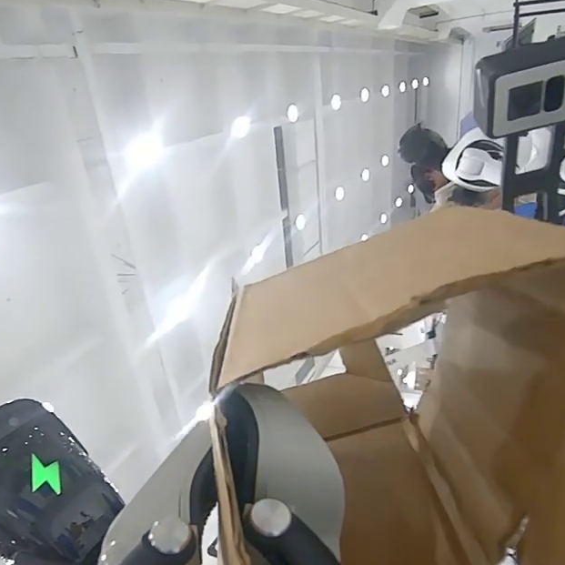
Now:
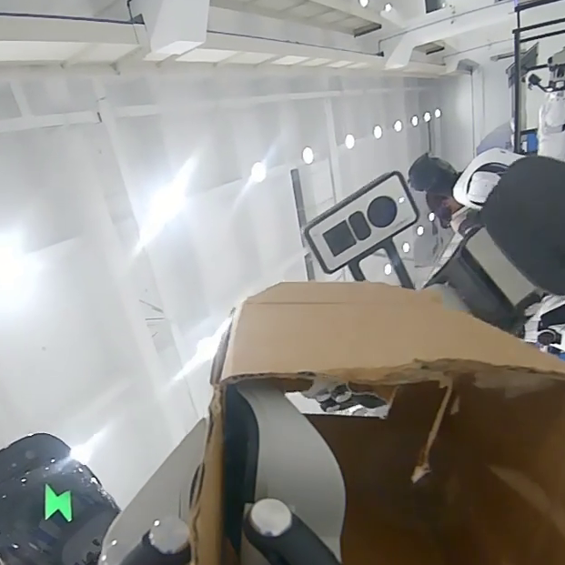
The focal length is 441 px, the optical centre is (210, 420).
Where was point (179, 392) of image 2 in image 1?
[151, 355]
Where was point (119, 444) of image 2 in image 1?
[89, 406]
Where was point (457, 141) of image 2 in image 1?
[443, 112]
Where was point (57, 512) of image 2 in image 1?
[45, 484]
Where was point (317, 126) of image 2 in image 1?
[304, 83]
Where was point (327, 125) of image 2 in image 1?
[314, 82]
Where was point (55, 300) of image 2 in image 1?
[23, 249]
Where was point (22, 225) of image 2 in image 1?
out of view
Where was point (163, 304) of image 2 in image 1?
[136, 260]
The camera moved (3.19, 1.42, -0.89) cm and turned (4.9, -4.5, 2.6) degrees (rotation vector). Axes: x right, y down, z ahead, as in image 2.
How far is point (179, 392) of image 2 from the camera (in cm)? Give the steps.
Same point in image 1: (151, 355)
Lens distortion: small
Without the rotation = (151, 355) rotated by (-4.9, 4.5, -2.6) degrees = (184, 395)
Parallax in x = 184 - 179 = 5 px, too small to triangulate
Depth ≈ 491.1 cm
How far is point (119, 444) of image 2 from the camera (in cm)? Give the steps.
Same point in image 1: (89, 406)
Lens distortion: small
Without the rotation = (89, 406) rotated by (-4.9, 4.5, -2.6) degrees = (126, 448)
Parallax in x = 126 - 119 = 7 px, too small to triangulate
Depth ≈ 453.6 cm
